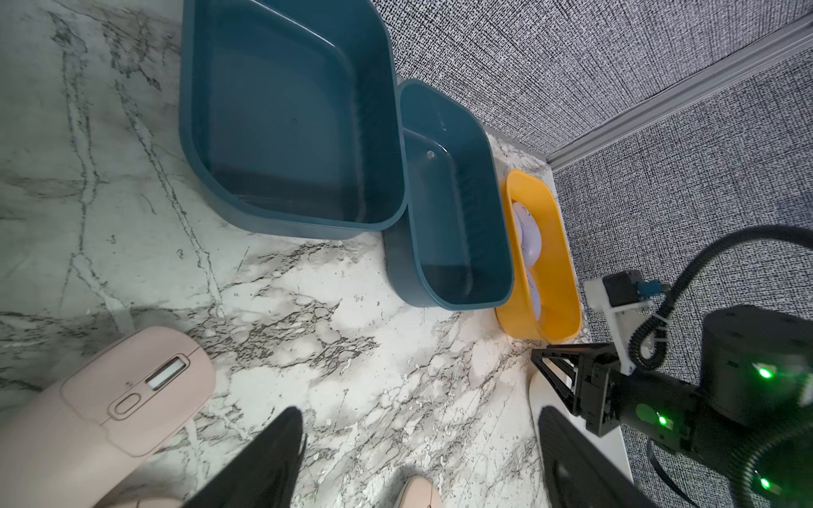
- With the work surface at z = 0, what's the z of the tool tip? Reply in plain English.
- The drop is 16.4cm.
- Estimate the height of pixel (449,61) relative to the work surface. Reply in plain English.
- Its height is 3.3cm.
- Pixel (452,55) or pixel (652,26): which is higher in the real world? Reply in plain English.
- Pixel (652,26) is higher.
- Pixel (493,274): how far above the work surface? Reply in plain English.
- It's 4.3cm up.
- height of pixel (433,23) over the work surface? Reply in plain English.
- It's 5.8cm up.
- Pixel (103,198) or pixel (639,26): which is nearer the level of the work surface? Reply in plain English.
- Pixel (103,198) is lower.
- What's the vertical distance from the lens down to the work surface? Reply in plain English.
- The camera is at 24.6cm.
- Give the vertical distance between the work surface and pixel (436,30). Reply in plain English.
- It's 5.5cm up.
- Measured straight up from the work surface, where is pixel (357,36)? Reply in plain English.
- It's 3.8cm up.
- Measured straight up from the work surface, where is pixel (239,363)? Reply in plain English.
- Its height is 0.0cm.
